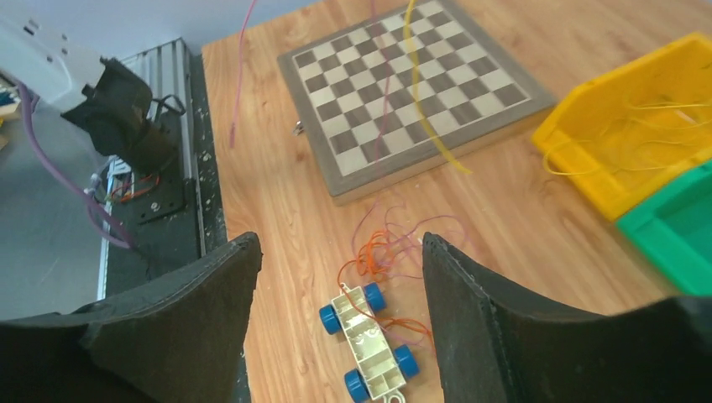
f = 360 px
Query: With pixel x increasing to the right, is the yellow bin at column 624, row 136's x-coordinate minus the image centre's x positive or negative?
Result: positive
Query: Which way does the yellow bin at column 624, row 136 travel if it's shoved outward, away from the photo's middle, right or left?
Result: right
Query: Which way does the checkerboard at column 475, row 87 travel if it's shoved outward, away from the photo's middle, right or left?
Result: right
